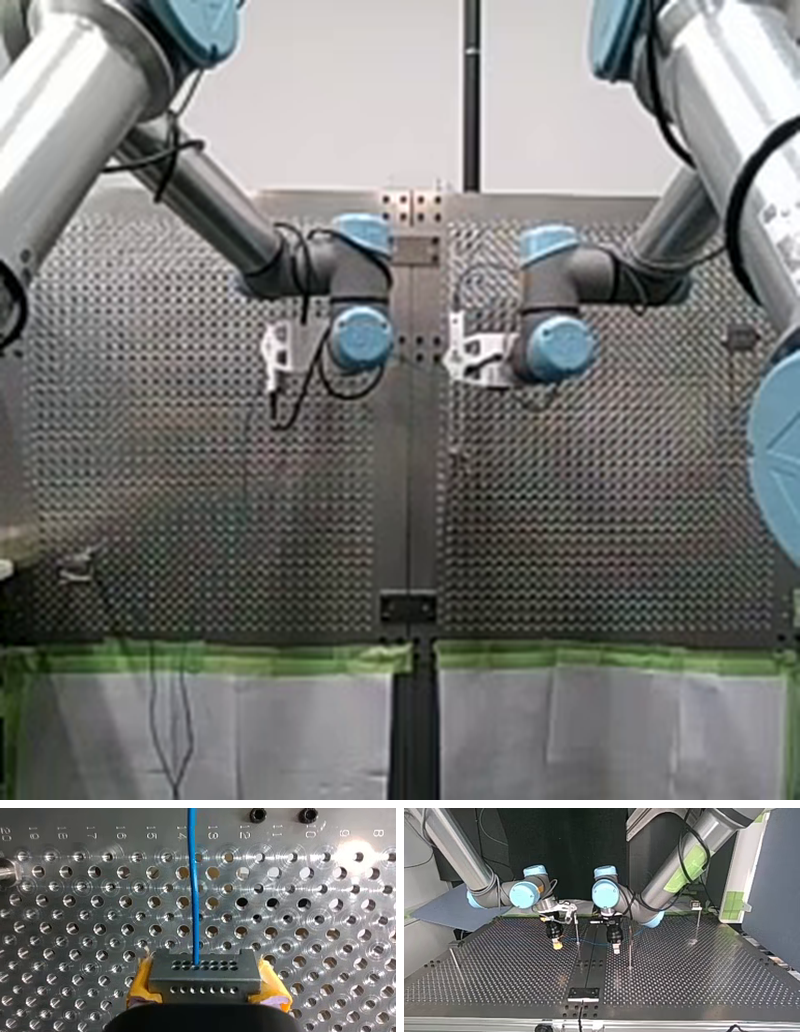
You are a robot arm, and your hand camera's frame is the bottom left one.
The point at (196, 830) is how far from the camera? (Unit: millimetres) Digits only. 201
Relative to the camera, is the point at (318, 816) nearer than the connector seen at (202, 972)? No.
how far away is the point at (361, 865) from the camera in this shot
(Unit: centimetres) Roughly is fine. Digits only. 20
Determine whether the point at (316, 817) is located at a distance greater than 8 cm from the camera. Yes.
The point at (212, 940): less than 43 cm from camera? Yes.
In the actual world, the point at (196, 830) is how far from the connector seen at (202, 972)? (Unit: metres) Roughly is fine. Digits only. 0.12
